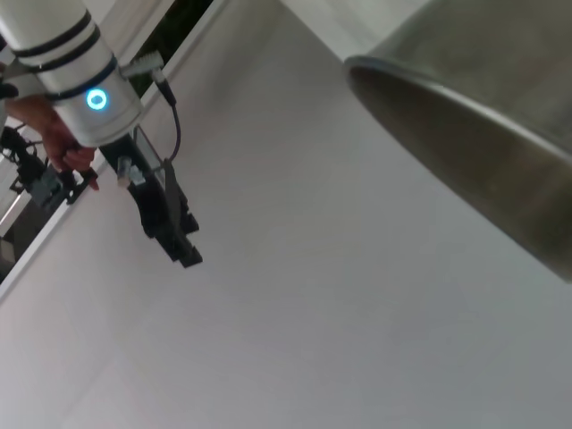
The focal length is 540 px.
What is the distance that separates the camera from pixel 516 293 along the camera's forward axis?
460 mm

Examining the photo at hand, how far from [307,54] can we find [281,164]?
145 millimetres

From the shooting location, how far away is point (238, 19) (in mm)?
763

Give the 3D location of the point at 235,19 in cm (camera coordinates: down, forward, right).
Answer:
(-27.6, 76.5, -6.2)

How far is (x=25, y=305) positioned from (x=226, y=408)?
16.74 inches

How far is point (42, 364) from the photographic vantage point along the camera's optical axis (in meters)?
0.765

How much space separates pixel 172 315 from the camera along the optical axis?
653 mm

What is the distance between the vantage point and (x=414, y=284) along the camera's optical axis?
508mm

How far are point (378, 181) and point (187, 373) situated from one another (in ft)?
0.987

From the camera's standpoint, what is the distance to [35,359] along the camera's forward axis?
0.778 metres

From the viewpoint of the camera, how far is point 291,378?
0.545 metres

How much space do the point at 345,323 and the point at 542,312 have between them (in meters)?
0.174

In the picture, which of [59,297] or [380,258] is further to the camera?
[59,297]

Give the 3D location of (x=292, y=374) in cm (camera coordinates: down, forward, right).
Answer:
(15.7, 54.6, 1.3)

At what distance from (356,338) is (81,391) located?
15.04 inches

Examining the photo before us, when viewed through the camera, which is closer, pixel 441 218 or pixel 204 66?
pixel 441 218

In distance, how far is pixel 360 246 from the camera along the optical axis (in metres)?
0.549

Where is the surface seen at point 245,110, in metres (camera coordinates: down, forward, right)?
(-0.136, 0.693, -0.044)

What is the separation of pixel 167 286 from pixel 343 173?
0.263m

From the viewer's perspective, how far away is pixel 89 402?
0.680 m

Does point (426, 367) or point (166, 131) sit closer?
point (426, 367)
